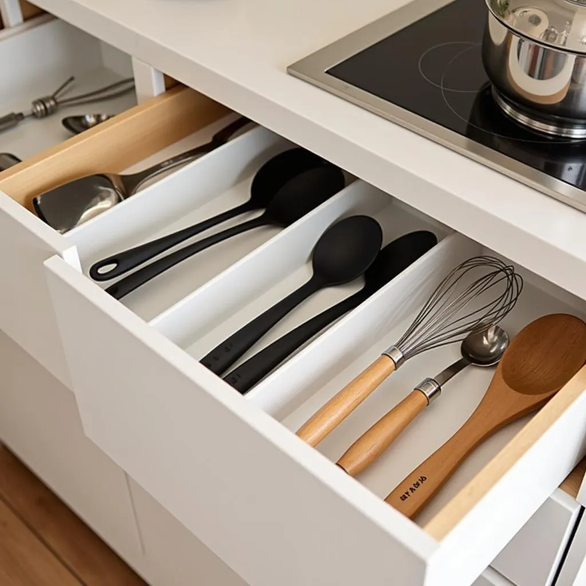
### How far would I have to move to get from the metal ladle located at x=422, y=398 to the wire whisk located at x=431, y=331 in a straight line?
(1) 4.7cm
(2) 10.1cm
(2)

